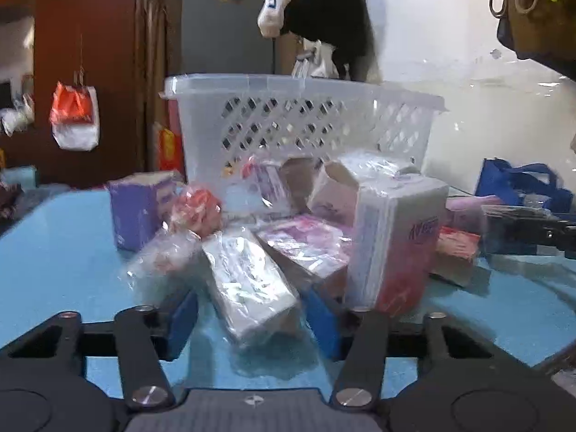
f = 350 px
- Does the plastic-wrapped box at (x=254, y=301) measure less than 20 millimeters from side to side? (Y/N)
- N.
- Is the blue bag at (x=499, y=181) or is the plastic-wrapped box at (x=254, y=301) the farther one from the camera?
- The blue bag.
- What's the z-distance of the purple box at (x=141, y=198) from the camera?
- 239 millimeters.
